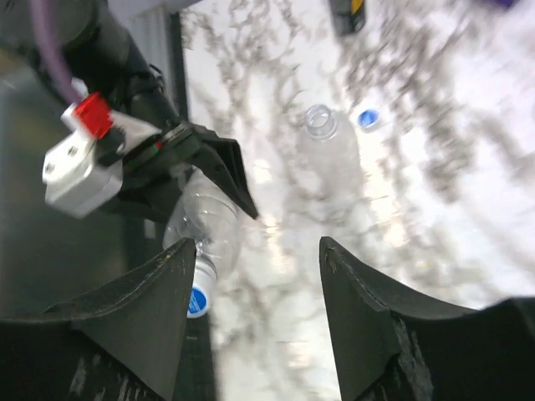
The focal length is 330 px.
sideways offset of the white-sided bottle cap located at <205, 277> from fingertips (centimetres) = 3.8 left
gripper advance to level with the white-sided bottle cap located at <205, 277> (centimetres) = 2.4
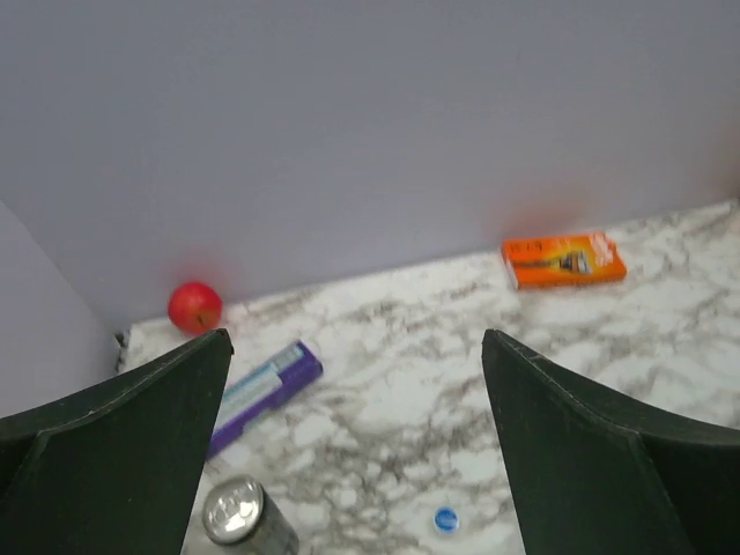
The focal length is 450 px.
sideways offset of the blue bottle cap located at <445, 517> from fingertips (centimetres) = 8.6 right
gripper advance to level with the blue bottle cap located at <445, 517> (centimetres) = 3.9
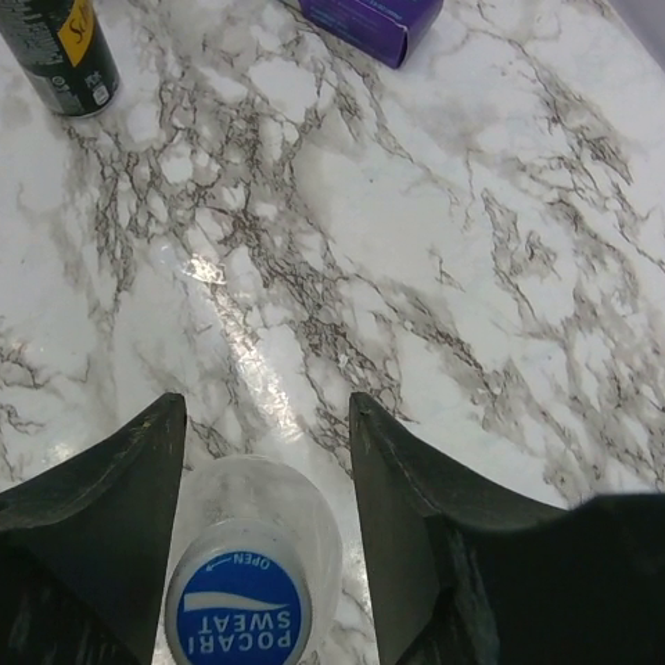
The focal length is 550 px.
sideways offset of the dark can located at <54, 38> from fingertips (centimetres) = 12.6 left
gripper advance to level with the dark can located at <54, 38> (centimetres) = 24.9
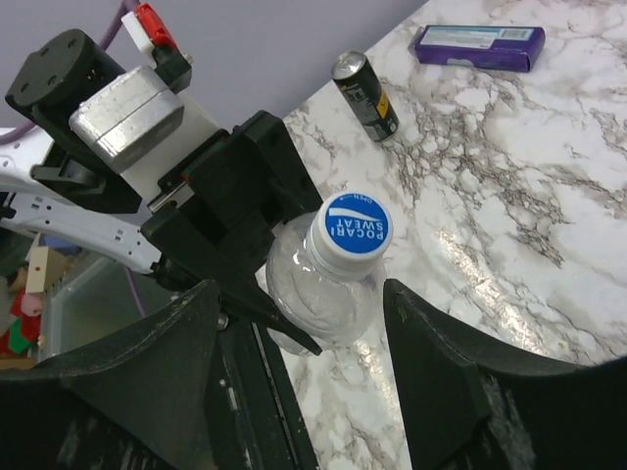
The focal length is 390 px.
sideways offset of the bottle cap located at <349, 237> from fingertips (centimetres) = 1.9 right
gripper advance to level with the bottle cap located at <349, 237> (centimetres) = 1.3
